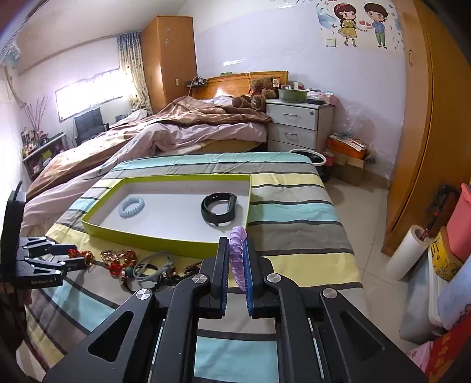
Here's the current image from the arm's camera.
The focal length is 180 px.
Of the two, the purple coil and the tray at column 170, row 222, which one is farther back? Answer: the tray
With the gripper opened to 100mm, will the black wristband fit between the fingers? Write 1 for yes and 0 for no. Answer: 1
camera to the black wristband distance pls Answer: approximately 251mm
